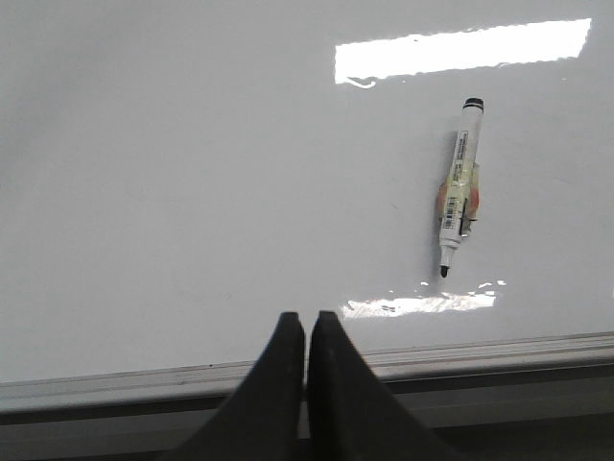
Give me the range from the camera to the spot at x=138, y=300.
A. 34 centimetres
B. 16 centimetres
C. 73 centimetres
A.
Camera-to-spot at x=38, y=420 range?
A. 55 centimetres
B. 32 centimetres
B.
Looking at this photo, what's the depth of the spot at x=50, y=383?
A. 17 centimetres
B. 33 centimetres
B.
Depth reading at the spot at x=185, y=421?
A. 33 centimetres
B. 21 centimetres
A.
Please determine how far apart the spot at x=185, y=421 and the spot at x=307, y=84 are.
A. 12 centimetres
B. 127 centimetres
C. 59 centimetres
D. 27 centimetres
D.
What's the z-distance of the spot at x=570, y=200 from the camera?
A. 36 centimetres
B. 51 centimetres
C. 73 centimetres
A.
Quick one: depth of the spot at x=307, y=84?
A. 76 centimetres
B. 39 centimetres
C. 285 centimetres
D. 147 centimetres
B.
What's the depth of the spot at x=117, y=352 in this frame?
A. 33 centimetres
B. 49 centimetres
A.
